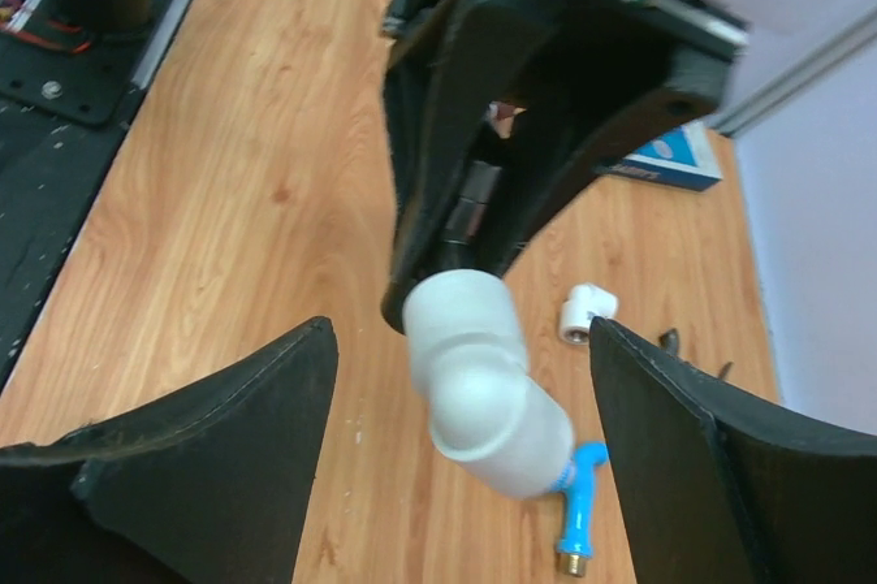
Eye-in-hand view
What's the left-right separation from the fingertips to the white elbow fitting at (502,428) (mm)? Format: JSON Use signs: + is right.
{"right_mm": 15}
